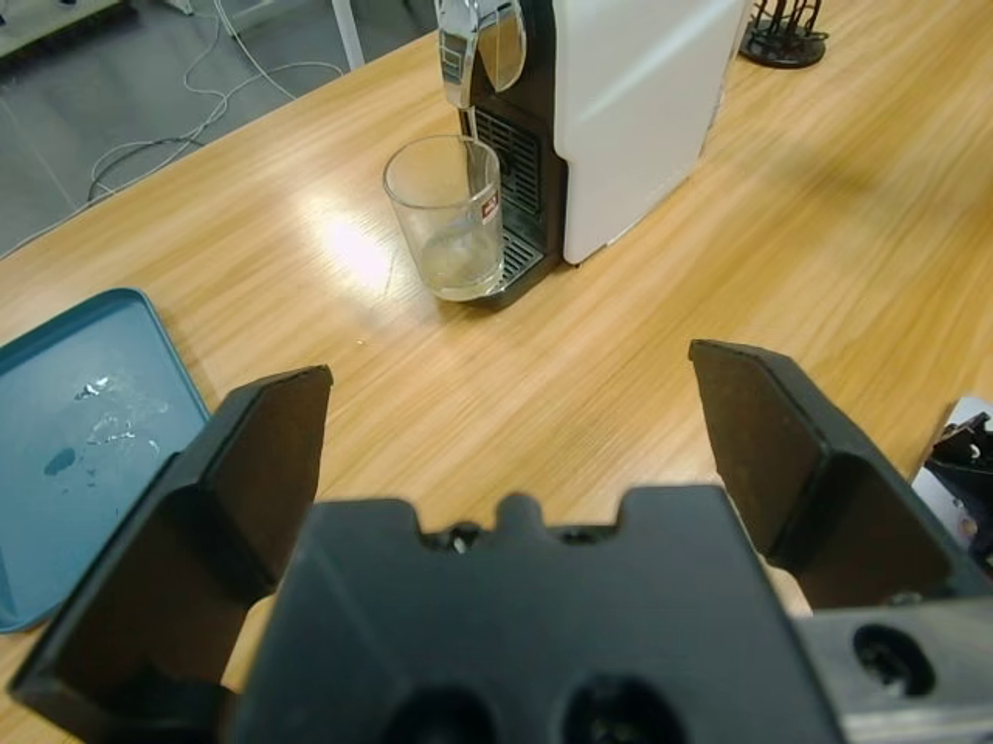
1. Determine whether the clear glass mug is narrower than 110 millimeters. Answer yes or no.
Yes.
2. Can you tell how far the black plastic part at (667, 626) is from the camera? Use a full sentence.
From where the picture was taken, the black plastic part at (667, 626) is about 45 millimeters away.
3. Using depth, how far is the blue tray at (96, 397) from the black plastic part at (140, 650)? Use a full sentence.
The estimated distance from the black plastic part at (140, 650) to the blue tray at (96, 397) is 381 millimeters.
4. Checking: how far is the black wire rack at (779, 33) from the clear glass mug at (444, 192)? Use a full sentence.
The straight-line distance between the black wire rack at (779, 33) and the clear glass mug at (444, 192) is 512 millimeters.
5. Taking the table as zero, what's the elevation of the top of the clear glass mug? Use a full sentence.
Measured up from the table, the highest point of the clear glass mug is at 107 millimeters.
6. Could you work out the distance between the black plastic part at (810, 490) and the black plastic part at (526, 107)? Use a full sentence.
Measured in 3D, the distance from the black plastic part at (810, 490) to the black plastic part at (526, 107) is 278 millimeters.
